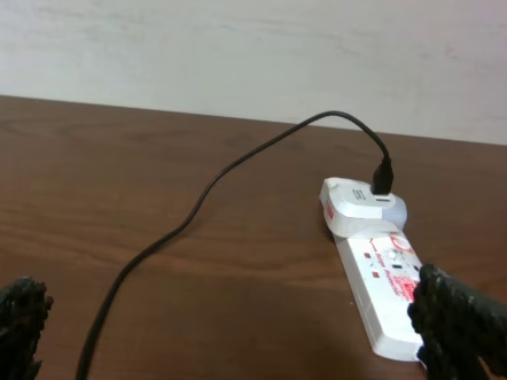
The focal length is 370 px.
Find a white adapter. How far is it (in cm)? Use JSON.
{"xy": [365, 215], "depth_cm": 32.7}
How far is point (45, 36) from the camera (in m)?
0.57
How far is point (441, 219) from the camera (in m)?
0.42
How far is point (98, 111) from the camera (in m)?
0.60
